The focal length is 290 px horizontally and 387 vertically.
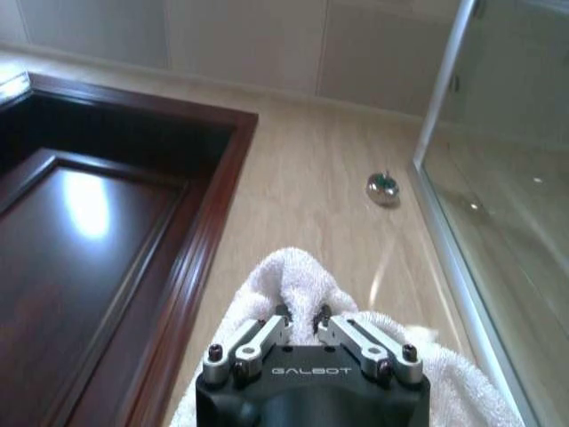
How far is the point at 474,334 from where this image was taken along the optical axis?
0.54 metres

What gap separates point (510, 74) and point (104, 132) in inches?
46.34

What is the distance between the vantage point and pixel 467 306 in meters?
0.57

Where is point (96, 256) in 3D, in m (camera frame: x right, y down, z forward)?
(-0.472, 0.073, 0.708)

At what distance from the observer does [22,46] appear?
4.039 ft

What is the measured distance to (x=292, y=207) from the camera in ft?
2.46

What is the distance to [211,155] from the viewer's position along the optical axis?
39.81 inches

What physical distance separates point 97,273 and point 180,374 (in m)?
0.38

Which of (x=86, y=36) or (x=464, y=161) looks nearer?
(x=464, y=161)

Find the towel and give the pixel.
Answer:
(293, 271)

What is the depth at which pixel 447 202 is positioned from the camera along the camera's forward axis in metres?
0.77

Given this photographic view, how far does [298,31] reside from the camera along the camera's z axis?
1114mm

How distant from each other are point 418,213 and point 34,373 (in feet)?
2.94

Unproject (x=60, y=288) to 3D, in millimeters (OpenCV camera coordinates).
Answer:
(-505, 119, 638)

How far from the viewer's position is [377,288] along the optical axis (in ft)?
1.99

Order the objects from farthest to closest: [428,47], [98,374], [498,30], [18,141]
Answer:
[428,47], [18,141], [498,30], [98,374]

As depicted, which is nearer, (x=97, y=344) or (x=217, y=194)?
(x=97, y=344)

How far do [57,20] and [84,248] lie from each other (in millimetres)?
912
